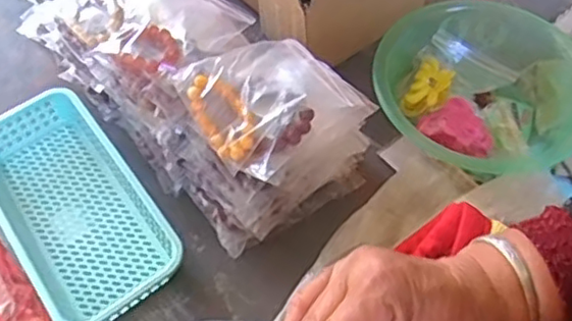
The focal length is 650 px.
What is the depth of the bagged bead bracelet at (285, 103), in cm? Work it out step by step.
Edges: (221, 54), (312, 167)
Physical size ≈ 14.2 cm
Size in the image = √((312 − 221)² + (167 − 54)²) = 145 px
Depth = focal length × physical size ÷ size in the image = 650 × 14.2 ÷ 145 = 63.7 cm
